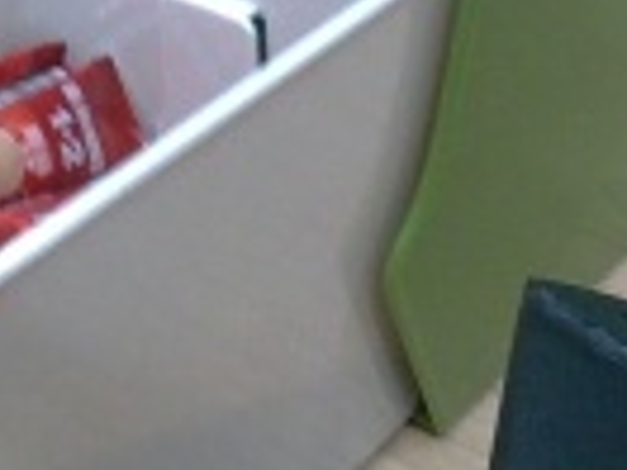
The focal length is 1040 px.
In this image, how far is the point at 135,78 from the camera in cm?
23.9

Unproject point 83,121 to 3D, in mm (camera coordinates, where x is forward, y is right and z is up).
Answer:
(224, -50, 25)

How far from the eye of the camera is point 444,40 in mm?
152

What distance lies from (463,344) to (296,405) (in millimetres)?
45

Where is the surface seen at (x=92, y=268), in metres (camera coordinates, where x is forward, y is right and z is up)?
(0.113, -0.024, -0.004)

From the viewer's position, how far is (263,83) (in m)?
0.12

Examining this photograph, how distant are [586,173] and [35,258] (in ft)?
0.46

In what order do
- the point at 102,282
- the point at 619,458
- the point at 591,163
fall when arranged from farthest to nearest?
the point at 591,163 → the point at 102,282 → the point at 619,458

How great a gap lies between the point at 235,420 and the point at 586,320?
2.92 inches

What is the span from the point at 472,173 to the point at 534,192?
0.098ft

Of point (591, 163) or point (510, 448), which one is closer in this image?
point (510, 448)

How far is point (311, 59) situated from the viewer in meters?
0.13

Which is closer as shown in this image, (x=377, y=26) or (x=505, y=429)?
(x=505, y=429)

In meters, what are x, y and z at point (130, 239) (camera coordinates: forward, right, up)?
(0.116, -0.020, 0.000)

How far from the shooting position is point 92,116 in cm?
22.8

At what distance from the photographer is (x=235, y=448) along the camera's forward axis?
163 millimetres

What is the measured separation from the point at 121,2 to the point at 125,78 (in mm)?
19

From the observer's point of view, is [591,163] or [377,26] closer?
[377,26]

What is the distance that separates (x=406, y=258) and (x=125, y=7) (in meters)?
0.10

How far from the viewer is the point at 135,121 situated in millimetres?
243

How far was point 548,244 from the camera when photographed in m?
0.22

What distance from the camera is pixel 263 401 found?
0.534 feet

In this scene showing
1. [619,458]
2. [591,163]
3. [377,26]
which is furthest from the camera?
[591,163]
